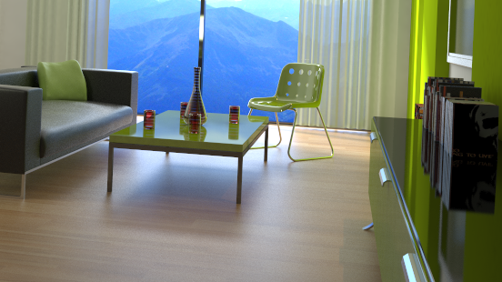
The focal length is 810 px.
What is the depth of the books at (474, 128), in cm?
292.4
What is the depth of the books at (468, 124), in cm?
296.3
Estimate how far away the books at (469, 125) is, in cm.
306.2
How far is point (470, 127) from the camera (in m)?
2.982
